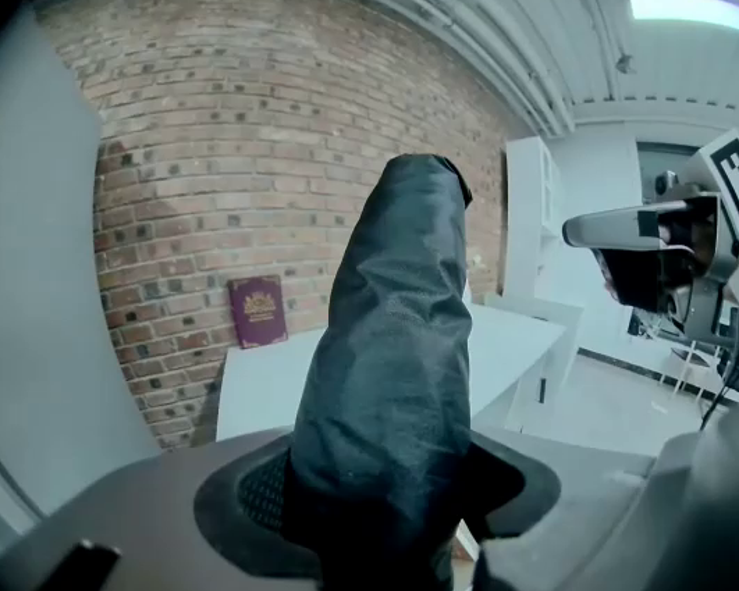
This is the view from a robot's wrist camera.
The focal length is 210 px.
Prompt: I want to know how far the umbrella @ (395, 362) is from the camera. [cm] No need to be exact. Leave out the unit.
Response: 7

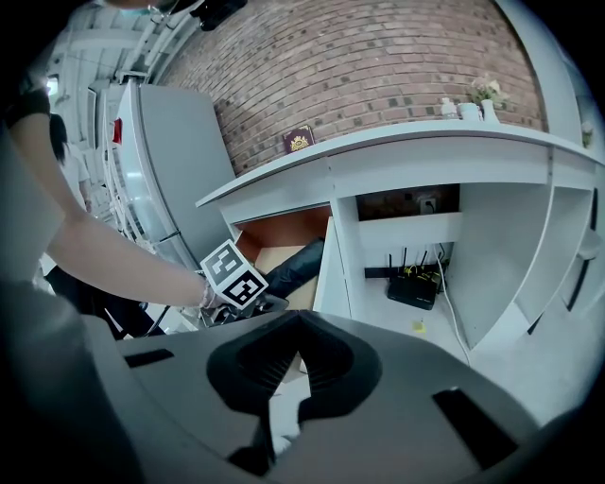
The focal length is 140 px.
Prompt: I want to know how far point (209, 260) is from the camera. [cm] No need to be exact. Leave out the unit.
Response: 19

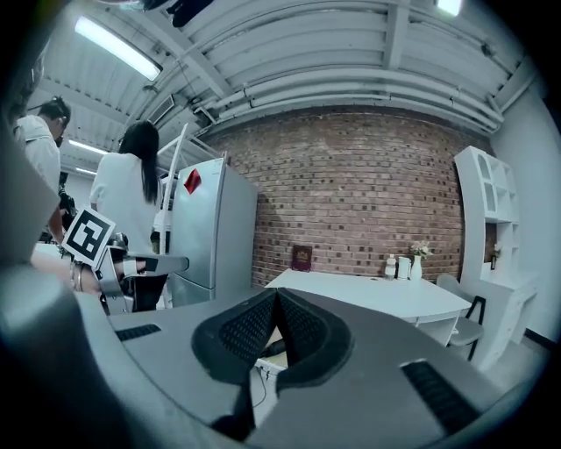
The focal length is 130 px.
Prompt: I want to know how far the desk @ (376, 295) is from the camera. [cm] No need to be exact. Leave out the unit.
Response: 62

